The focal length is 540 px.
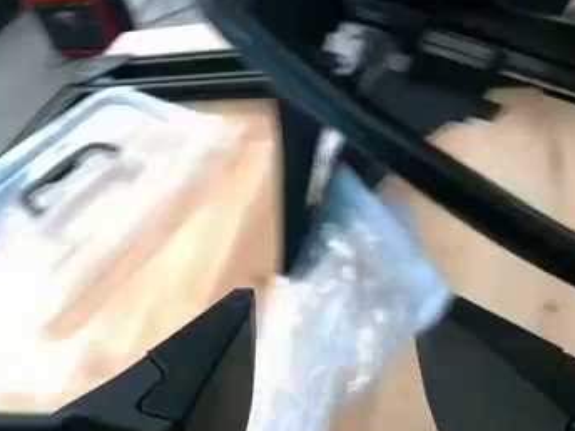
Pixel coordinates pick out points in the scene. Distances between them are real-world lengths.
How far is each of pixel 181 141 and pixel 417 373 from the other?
321mm

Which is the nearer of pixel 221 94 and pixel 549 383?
pixel 549 383

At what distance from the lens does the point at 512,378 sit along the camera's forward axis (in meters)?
0.068

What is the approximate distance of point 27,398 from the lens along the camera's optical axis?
370 mm

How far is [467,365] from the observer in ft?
0.265

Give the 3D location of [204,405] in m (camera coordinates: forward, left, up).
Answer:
(0.065, 0.010, -0.023)

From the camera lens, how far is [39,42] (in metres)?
3.131

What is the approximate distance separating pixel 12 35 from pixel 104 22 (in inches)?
46.70

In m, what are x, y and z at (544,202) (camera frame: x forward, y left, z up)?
(0.386, -0.182, 0.009)

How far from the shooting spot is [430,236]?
38.8 centimetres

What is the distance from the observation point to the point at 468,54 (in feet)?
0.465

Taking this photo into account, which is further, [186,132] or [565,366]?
[186,132]

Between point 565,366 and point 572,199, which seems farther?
point 572,199

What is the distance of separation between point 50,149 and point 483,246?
420mm

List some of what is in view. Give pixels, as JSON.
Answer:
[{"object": "bag", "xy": [336, 313]}]

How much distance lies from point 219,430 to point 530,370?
0.136 ft

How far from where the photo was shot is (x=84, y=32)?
2.578 m

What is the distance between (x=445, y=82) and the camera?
148mm
